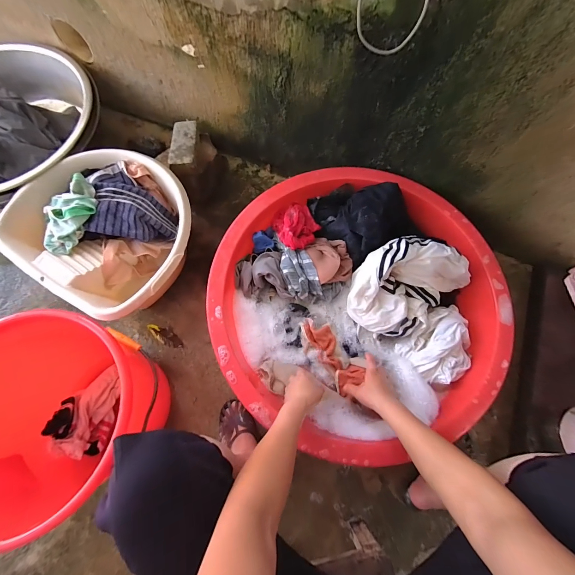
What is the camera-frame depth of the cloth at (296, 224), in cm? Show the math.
Edge pixels: (284, 209), (308, 245)
Physical size across the view ≈ 11.1 cm
Apparent size = √((308 - 284)² + (245 - 209)²) = 43 px
Focal length ≈ 290 px
Distance from the camera = focal length · physical size / apparent size = 290 · 11.1 / 43 = 74.9 cm
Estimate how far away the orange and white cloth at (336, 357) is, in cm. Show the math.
Edge pixels: (305, 319), (359, 385)
Physical size across the view ≈ 20.5 cm
Apparent size = √((359 - 305)² + (385 - 319)²) = 85 px
Distance from the camera = focal length · physical size / apparent size = 290 · 20.5 / 85 = 69.9 cm
